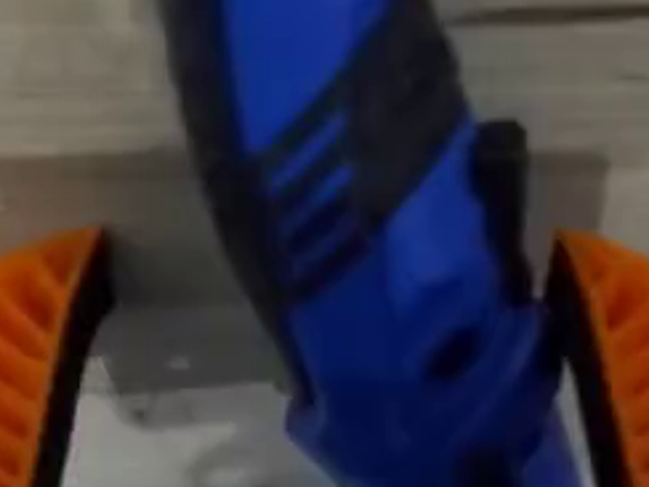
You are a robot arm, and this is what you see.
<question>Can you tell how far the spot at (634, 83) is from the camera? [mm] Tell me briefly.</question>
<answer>The z-distance from the camera to the spot at (634, 83) is 189 millimetres.</answer>
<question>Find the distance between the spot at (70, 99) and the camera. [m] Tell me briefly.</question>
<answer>The spot at (70, 99) has a depth from the camera of 0.176 metres.</answer>
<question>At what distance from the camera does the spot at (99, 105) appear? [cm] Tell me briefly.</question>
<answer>The distance between the lens and the spot at (99, 105) is 17.7 centimetres.</answer>
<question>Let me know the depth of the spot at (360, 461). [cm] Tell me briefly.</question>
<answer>Measured from the camera, the spot at (360, 461) is 17.8 centimetres away.</answer>
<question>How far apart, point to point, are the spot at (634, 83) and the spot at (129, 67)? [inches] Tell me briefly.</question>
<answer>The spot at (634, 83) and the spot at (129, 67) sit about 3.8 inches from each other.</answer>
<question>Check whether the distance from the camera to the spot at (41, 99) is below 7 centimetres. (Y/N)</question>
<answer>N</answer>
